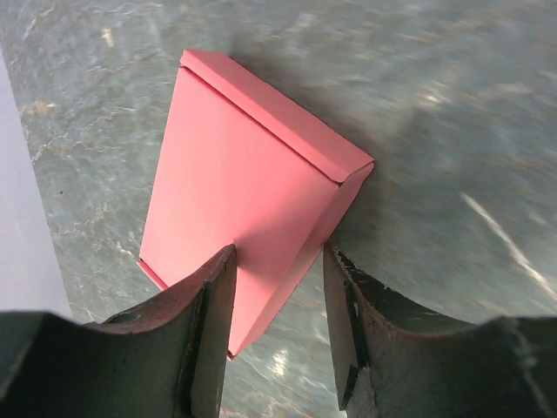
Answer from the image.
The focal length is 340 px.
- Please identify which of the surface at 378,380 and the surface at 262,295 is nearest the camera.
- the surface at 378,380
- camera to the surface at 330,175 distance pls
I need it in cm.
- 10.9 cm
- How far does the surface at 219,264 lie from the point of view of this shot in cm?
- 11.9 cm
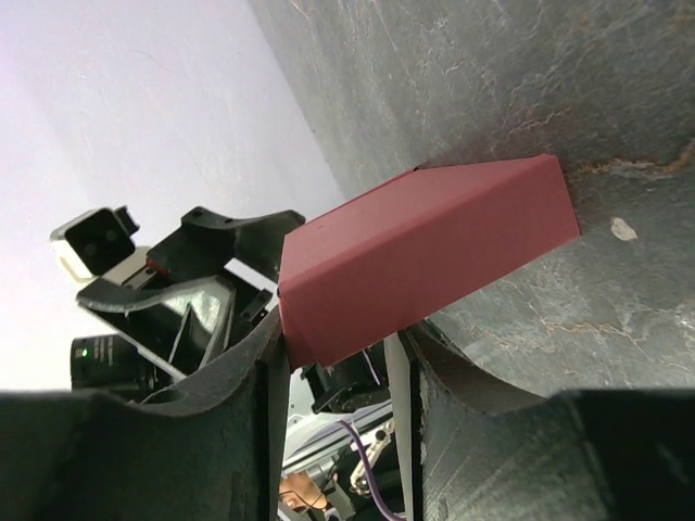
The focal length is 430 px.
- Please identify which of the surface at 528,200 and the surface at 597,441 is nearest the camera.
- the surface at 597,441
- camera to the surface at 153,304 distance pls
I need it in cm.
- 25.4 cm
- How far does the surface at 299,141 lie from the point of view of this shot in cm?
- 75.2 cm
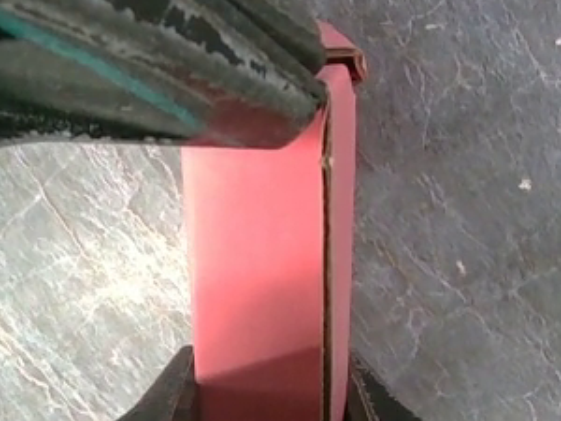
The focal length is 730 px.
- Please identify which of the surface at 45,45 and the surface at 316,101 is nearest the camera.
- the surface at 45,45
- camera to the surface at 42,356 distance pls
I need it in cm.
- 21.4 cm
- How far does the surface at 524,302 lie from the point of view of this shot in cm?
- 18.8 cm
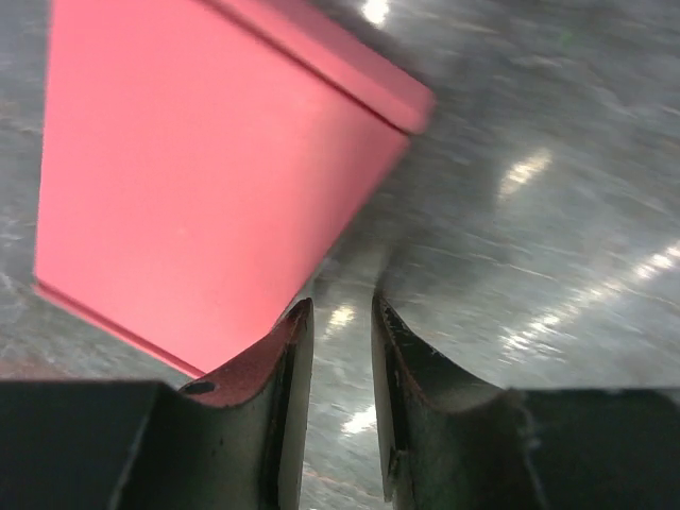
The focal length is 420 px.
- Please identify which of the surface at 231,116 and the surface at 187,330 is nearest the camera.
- the surface at 231,116
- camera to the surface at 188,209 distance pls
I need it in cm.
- 13.4 cm
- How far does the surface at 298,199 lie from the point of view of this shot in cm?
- 12.3 cm
